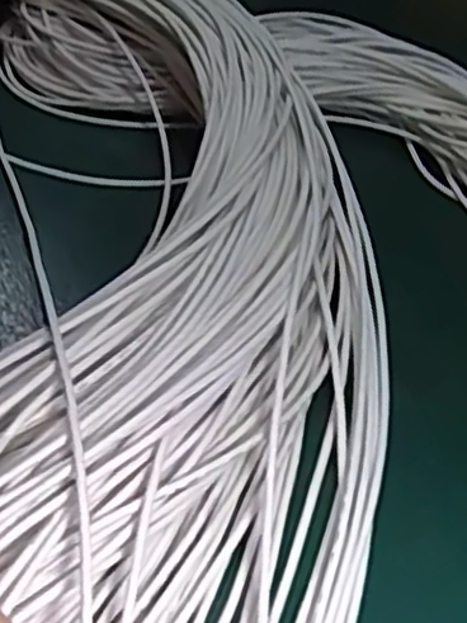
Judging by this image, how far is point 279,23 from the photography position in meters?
0.54

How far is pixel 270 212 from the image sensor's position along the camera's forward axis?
1.179 feet

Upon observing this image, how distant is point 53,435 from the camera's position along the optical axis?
27.5 centimetres

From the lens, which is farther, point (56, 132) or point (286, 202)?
point (56, 132)

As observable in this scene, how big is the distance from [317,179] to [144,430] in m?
0.16

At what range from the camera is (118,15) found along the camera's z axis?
19.28 inches

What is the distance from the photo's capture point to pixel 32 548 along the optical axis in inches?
10.02

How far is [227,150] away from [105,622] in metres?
0.21

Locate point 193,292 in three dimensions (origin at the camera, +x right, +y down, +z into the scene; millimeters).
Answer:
(-15, -7, 320)

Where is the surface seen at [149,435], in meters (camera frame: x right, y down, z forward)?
(-0.028, 0.041, 0.283)

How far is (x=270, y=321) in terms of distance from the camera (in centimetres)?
32.4

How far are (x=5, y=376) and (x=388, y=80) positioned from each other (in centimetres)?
30.8

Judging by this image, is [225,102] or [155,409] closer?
[155,409]

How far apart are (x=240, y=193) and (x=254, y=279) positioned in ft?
0.14

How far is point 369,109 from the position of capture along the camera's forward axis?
0.49 m

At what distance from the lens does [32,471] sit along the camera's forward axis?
10.46 inches

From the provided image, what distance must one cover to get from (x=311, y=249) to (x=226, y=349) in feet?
0.23

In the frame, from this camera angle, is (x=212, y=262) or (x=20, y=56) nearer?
(x=212, y=262)

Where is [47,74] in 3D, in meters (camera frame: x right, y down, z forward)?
(-0.116, -0.148, 0.518)

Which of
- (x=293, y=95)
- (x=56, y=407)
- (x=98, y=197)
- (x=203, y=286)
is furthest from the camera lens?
(x=98, y=197)

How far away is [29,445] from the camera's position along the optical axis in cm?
27.5

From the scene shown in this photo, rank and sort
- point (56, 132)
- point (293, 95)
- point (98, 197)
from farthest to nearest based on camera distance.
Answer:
point (56, 132) > point (98, 197) > point (293, 95)

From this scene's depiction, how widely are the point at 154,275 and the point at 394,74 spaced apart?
247 millimetres
